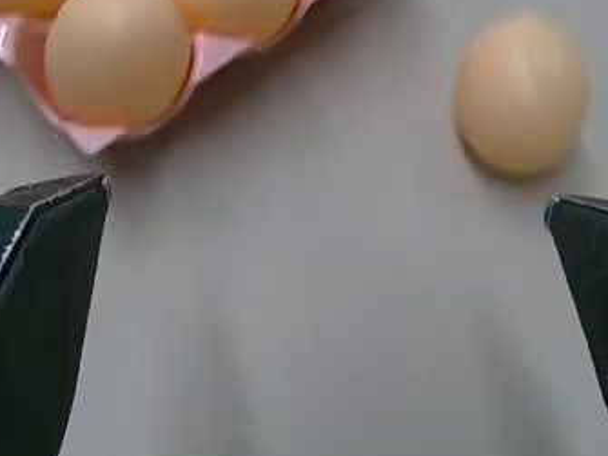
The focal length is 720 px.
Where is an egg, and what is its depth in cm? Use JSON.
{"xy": [521, 82], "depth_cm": 20.2}
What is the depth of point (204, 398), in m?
0.178
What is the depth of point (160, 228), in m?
0.201
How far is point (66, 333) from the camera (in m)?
0.081
